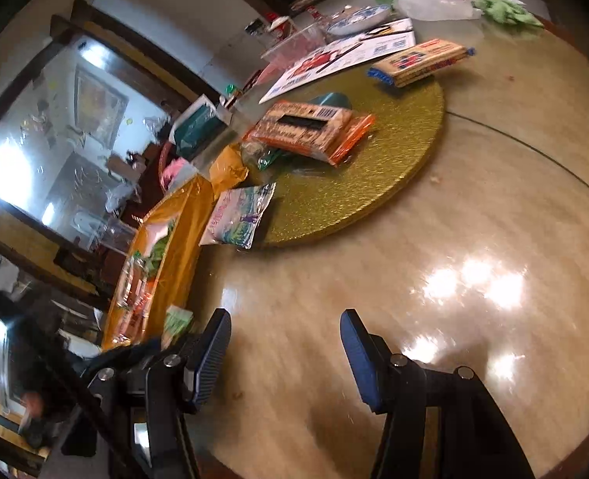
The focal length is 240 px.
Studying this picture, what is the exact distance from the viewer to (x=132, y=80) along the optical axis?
1.125 metres

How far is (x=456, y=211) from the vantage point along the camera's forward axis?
136 mm

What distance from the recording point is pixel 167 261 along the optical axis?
22.4 centimetres

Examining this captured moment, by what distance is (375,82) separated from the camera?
8.98 inches

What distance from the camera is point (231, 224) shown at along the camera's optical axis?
22.2 cm

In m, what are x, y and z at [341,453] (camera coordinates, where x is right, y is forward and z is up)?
(0.032, 0.104, -0.134)

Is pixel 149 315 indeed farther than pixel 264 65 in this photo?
No

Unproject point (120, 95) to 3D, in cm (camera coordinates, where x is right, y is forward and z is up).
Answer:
(-197.9, 185.1, 171.9)

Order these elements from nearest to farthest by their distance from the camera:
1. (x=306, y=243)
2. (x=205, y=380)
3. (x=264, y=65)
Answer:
(x=205, y=380), (x=306, y=243), (x=264, y=65)

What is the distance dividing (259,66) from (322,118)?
5.610 ft

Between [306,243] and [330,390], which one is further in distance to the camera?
[306,243]

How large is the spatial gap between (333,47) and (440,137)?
383mm

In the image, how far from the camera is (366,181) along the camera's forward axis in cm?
17.5

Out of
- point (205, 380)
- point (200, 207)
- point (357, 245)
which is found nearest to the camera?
point (205, 380)

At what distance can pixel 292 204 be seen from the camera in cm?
21.8

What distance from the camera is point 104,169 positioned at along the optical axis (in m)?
1.066

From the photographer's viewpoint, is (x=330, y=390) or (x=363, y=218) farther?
(x=363, y=218)

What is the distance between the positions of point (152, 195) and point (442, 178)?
1.431 m

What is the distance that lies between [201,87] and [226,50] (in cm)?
35.4

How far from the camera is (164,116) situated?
52.72 inches

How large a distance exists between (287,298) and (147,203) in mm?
1331

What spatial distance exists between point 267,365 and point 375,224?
14.0cm

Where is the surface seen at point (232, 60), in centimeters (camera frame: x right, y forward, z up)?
(-45.2, 140.2, 136.1)
